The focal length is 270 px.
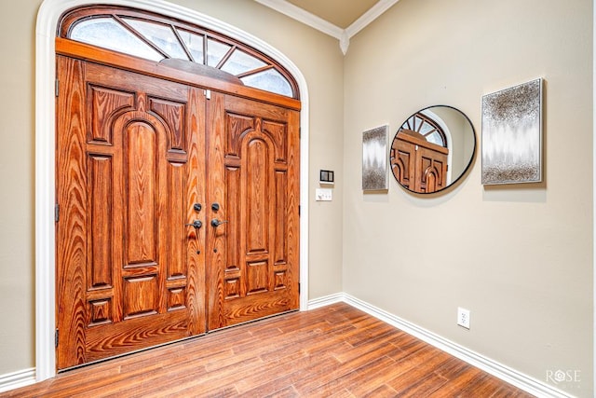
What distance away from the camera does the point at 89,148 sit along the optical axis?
5.89 feet

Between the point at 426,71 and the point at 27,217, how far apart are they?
300 centimetres

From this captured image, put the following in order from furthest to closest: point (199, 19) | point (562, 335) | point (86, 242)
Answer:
point (199, 19), point (86, 242), point (562, 335)

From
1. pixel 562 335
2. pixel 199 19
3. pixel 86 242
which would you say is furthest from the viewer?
pixel 199 19

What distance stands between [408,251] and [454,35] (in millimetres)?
1721

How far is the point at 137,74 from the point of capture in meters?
1.94

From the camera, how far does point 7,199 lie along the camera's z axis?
158 centimetres

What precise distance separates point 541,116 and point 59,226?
9.90 feet

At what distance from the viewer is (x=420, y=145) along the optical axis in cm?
221

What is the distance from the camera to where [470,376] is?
172 cm

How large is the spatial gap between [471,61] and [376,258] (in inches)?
70.0

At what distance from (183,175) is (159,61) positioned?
89cm

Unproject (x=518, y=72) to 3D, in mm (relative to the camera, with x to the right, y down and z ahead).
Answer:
(1368, -787, 1650)

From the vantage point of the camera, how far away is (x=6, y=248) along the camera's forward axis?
5.17 ft

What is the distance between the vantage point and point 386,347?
2.04m

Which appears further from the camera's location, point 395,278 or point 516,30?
point 395,278

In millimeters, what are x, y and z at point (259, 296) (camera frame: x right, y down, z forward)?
(-361, 913, 2480)

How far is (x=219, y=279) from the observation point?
7.45 feet

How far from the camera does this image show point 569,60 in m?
1.46

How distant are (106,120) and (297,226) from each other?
5.82 ft

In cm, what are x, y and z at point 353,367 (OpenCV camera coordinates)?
(37, 113, 179)

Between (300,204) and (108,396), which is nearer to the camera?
(108,396)
